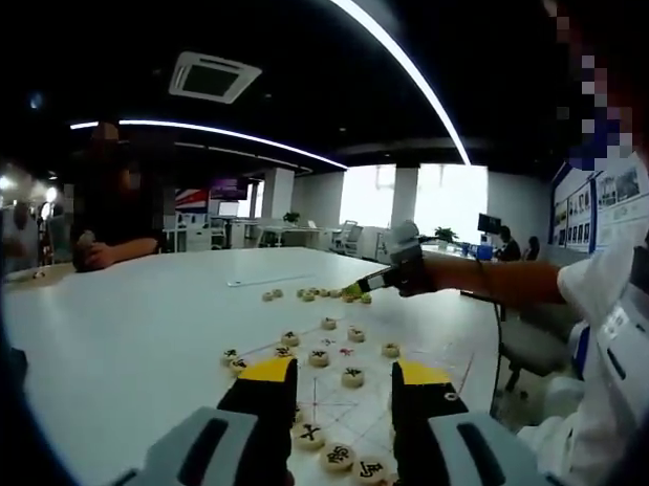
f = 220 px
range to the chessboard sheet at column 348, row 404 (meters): 0.18
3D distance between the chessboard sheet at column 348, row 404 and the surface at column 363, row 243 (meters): 5.17
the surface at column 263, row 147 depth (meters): 5.12
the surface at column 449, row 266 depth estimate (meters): 0.37
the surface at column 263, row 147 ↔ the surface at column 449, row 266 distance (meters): 5.66
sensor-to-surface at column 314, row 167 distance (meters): 6.57
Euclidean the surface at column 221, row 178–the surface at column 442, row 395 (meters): 3.53
